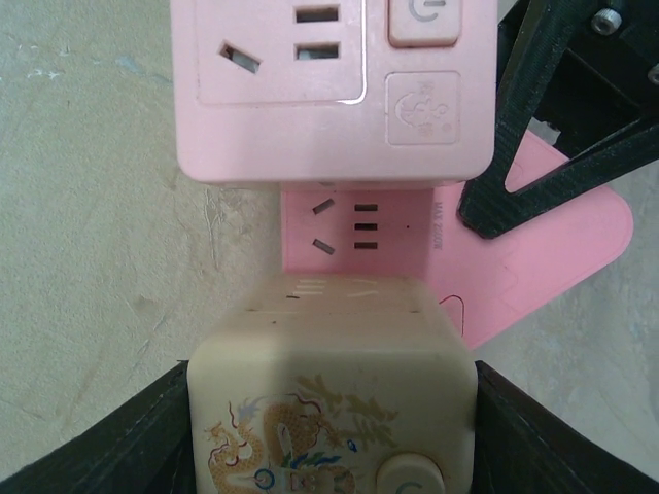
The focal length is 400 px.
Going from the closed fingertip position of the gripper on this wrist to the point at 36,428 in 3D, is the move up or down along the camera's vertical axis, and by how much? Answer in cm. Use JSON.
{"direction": "down", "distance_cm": 3.0}

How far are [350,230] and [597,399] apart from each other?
270 mm

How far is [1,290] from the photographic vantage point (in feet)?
0.43

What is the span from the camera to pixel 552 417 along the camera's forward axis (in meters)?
0.07

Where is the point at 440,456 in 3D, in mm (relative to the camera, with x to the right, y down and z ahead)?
(20, 39, 73)

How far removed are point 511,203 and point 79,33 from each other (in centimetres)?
15.9

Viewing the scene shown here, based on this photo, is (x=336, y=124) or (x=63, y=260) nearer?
(x=336, y=124)

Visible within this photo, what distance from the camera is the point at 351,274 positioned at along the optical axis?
0.420 ft

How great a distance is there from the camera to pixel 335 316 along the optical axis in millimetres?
86

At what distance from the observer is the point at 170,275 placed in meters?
0.15

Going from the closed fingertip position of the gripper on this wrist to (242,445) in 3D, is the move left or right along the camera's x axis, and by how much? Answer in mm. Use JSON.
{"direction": "left", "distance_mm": 17}

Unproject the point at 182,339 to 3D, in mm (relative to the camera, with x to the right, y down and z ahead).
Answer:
(-58, 37, 158)

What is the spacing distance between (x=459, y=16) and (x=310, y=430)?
0.263 feet

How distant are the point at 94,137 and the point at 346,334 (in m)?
0.12

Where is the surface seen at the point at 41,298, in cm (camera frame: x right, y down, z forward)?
(-9.9, 1.9, 13.7)

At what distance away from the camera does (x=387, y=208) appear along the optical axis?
12.5 cm

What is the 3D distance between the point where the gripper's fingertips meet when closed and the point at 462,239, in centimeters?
6.8

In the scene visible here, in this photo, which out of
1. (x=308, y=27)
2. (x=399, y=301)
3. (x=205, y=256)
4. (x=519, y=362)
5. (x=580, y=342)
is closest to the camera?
(x=308, y=27)

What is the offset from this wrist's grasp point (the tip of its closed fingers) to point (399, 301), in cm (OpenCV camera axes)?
(1.6, -2.0, 0.3)

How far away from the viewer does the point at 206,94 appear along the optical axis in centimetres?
7.8

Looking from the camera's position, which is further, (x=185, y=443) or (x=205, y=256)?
(x=205, y=256)

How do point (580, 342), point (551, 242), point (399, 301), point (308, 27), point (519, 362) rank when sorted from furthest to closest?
point (580, 342) → point (519, 362) → point (551, 242) → point (399, 301) → point (308, 27)

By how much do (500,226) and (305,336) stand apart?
0.08m

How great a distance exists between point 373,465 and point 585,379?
0.27m

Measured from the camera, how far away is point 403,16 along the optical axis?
0.07 meters

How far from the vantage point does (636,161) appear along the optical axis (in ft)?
0.39

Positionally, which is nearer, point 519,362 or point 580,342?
point 519,362
